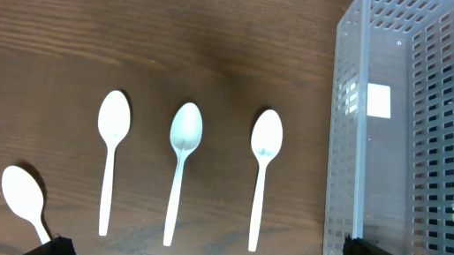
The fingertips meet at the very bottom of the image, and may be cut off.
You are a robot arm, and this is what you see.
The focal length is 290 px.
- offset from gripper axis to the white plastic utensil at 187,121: Left by 0.9 in; down by 1.8 in
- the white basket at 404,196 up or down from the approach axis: Down
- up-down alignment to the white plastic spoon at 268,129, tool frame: Down by 2.2 in
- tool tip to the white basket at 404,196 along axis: 8.8 in
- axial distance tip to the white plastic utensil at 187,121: 9.8 in
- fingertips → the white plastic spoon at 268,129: 10.6 in
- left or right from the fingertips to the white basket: Right
